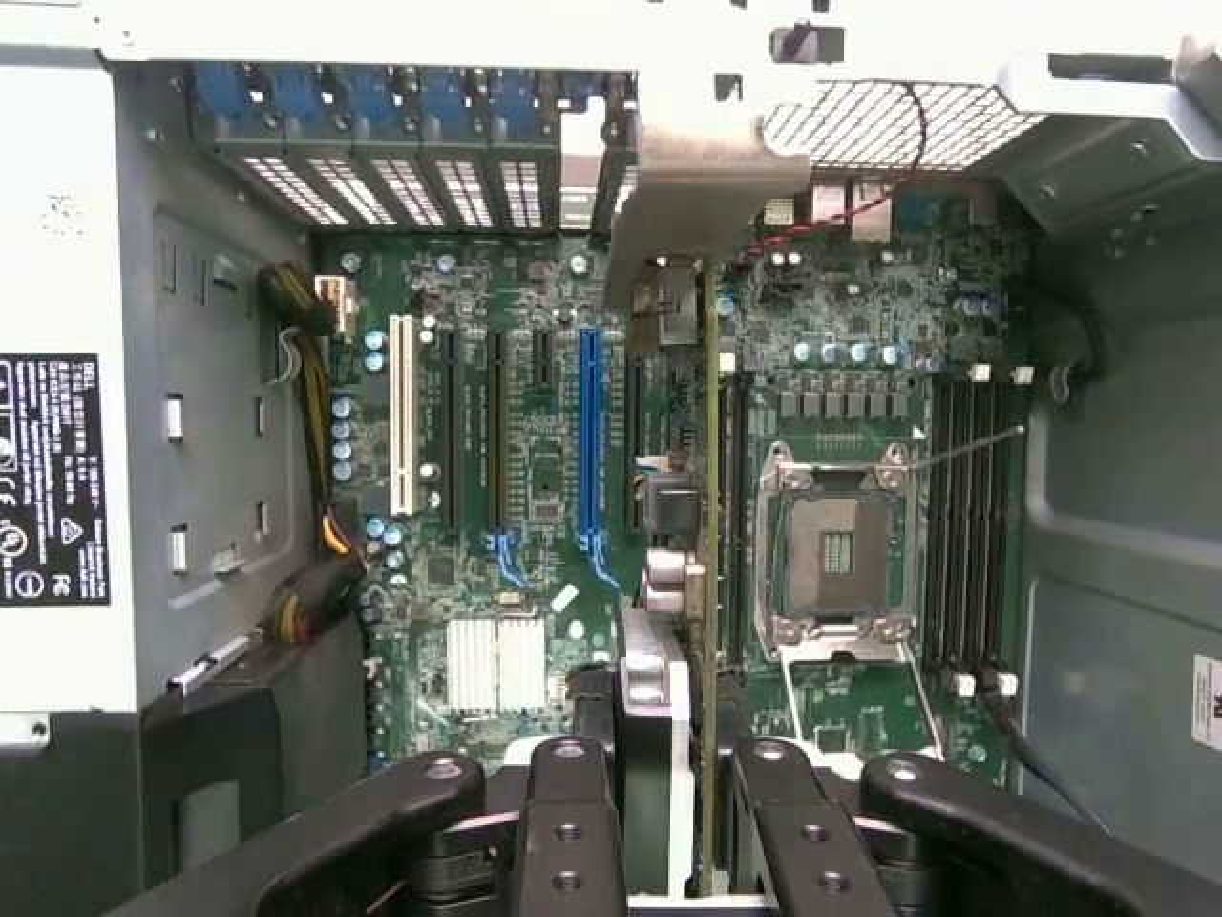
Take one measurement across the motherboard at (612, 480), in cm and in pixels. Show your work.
Physical size ≈ 31.9 cm
Opposite edges: (332, 474), (1021, 489)
Size in the image = √((1021 − 332)² + (489 − 474)²) = 689 px
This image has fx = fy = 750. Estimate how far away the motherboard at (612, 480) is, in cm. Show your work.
Distance = focal length × physical size / size in the image = 750 × 31.9 / 689 = 34.7 cm
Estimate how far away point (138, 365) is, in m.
0.197
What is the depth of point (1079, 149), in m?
0.254
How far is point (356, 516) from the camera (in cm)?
33.6
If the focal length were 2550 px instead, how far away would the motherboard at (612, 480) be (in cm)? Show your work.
Distance = focal length × physical size / size in the image = 2550 × 31.9 / 689 = 118.1 cm
